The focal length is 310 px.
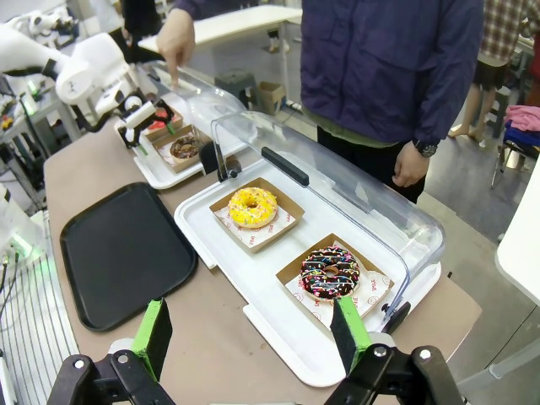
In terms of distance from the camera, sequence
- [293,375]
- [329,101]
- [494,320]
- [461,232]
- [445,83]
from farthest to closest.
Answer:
[461,232] > [494,320] > [329,101] > [445,83] > [293,375]

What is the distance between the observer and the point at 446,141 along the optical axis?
2.09 m

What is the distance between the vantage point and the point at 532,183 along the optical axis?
584 mm

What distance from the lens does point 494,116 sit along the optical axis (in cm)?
211.4

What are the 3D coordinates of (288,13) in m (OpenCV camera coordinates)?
(0.125, -1.324, 1.778)

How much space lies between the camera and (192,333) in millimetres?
450

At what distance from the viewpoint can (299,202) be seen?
613mm

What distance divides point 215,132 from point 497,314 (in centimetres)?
151.9

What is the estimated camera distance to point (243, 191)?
595mm

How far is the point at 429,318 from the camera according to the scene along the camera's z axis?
422mm

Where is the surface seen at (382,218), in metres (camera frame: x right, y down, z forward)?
(0.135, 0.012, 0.353)

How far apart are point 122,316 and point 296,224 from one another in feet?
1.19

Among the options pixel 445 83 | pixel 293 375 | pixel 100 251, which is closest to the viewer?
pixel 293 375

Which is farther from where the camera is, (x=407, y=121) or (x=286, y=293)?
(x=407, y=121)

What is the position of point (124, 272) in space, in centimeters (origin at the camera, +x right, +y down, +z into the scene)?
(-28.5, 12.6, 54.2)

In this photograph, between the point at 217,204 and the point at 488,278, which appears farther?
the point at 488,278

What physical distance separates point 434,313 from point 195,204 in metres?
0.50

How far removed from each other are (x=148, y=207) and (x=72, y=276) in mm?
235

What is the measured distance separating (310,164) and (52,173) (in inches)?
34.45

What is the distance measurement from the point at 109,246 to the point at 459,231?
1.70 m

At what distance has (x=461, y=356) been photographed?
1070 millimetres

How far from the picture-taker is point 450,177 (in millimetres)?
1818

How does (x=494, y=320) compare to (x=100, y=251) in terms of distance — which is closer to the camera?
(x=100, y=251)
